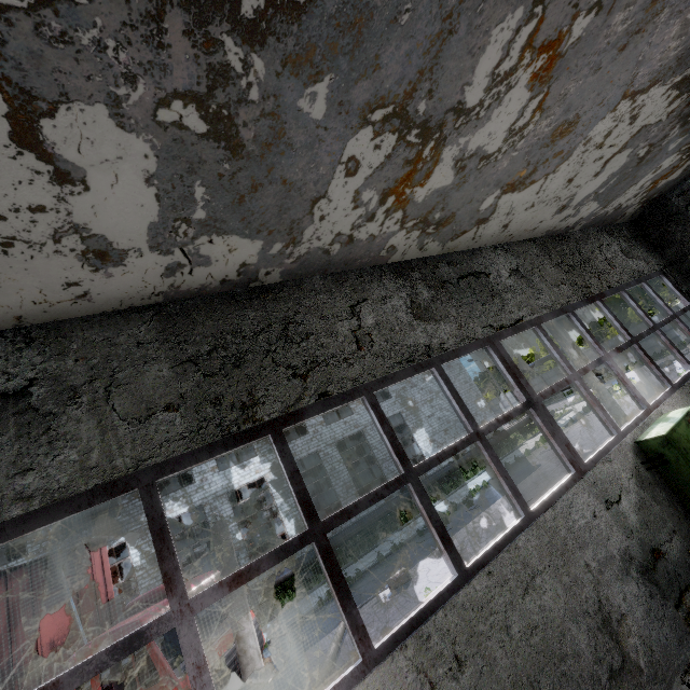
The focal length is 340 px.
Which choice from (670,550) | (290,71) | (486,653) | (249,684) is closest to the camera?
(290,71)

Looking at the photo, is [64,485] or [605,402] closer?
[64,485]

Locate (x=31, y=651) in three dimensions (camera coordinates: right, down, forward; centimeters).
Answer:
(-685, 671, 755)

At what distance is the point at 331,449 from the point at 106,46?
28.4m

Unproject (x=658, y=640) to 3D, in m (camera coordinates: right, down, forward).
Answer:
(3.83, 3.62, 4.21)

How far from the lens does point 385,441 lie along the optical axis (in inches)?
172

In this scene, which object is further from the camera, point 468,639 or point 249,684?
point 249,684

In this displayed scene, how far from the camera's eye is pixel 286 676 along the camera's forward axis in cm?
1035

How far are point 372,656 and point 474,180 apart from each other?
5749mm

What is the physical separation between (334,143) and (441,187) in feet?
6.58

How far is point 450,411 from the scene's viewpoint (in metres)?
34.5

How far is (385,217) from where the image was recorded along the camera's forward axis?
4.72 m

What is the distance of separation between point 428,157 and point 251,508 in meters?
43.2

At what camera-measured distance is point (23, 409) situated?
3154 mm

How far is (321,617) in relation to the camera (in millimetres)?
13555

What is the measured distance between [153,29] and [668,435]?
791 centimetres

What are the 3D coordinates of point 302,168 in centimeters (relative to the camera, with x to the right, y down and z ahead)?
(-42, -173, 339)

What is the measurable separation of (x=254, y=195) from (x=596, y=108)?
494cm

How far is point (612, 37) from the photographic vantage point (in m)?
3.77

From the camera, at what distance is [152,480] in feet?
10.7

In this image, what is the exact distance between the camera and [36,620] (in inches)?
308

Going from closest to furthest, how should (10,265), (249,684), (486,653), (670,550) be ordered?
1. (10,265)
2. (486,653)
3. (670,550)
4. (249,684)

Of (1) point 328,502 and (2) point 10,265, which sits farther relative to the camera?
(1) point 328,502
